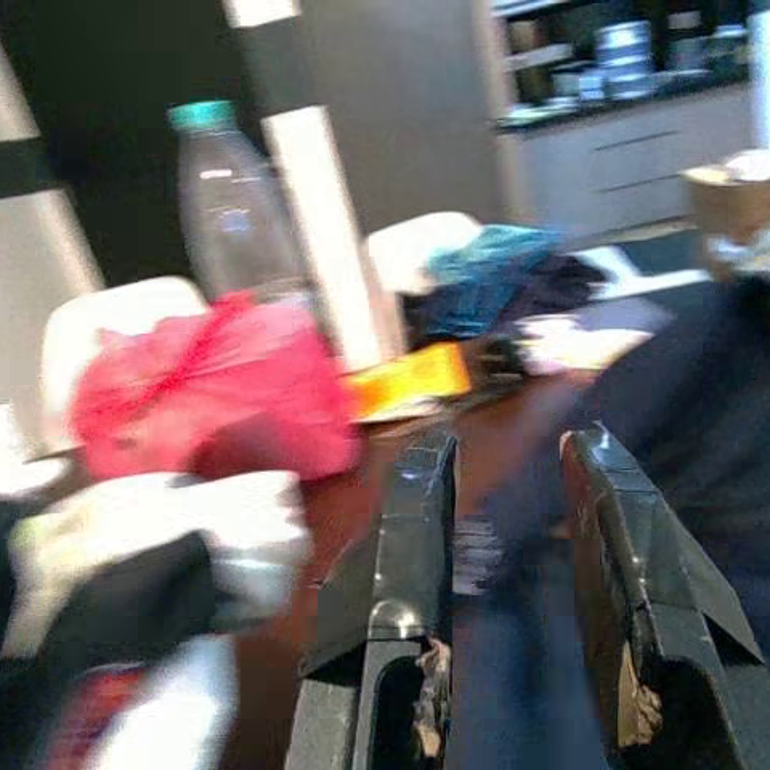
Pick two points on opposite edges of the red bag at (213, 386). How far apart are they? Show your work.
Actual size ≈ 18.6 cm
Edges: (78, 385), (342, 387)
Size in pixels = √((342 − 78)² + (387 − 385)²) = 264 px
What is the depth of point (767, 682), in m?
0.064
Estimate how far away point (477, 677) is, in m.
0.261
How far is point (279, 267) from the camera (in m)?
0.500
